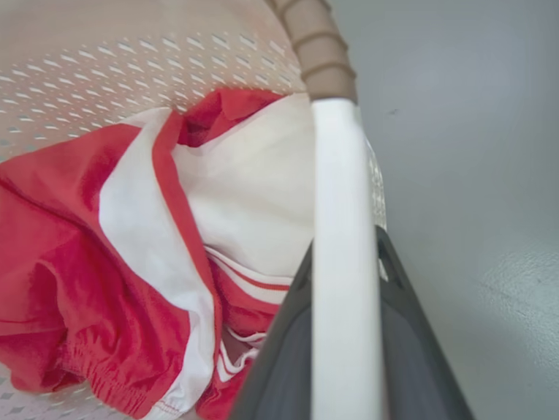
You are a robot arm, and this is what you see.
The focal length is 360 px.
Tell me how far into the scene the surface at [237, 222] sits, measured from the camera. 17.3 centimetres
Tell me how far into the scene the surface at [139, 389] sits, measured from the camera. 19.6 centimetres
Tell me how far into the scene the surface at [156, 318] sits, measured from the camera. 19.5 centimetres
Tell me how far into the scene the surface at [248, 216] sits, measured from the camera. 17.2 centimetres
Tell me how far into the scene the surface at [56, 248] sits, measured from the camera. 19.6 centimetres
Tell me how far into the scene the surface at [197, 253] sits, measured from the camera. 17.9 centimetres
